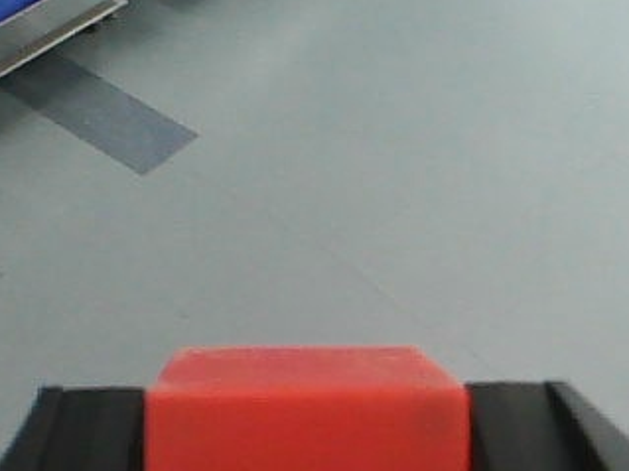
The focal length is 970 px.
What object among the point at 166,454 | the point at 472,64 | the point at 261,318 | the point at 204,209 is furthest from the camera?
the point at 472,64

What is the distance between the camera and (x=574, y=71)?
1773mm

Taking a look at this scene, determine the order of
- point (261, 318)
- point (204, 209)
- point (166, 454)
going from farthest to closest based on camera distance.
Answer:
point (204, 209) > point (261, 318) > point (166, 454)

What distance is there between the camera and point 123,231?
1.479 metres

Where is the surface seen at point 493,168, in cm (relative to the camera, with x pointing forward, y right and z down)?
(158.7, 29.2, -11.0)

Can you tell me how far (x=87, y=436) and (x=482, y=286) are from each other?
132.6 cm

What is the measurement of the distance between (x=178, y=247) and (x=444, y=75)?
24.26 inches

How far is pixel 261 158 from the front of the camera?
1.598 metres

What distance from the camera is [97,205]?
1.519m

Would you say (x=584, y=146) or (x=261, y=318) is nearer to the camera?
(x=261, y=318)

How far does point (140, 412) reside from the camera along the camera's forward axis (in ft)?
0.367

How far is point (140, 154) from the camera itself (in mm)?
1604

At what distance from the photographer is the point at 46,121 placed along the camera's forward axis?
5.458ft

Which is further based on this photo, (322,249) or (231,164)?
(231,164)

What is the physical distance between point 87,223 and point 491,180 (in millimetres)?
640

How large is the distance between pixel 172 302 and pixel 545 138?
0.692 m

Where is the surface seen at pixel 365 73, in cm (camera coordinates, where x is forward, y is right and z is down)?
(176.2, 9.4, -29.5)

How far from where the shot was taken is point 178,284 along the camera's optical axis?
1.405 m

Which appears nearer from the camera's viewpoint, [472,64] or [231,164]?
[231,164]

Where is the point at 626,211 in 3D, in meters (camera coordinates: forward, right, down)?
(1.518, 0.481, -0.038)

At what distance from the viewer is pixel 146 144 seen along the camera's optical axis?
1620mm

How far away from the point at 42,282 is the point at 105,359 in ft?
0.574

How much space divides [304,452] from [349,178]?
57.67 inches
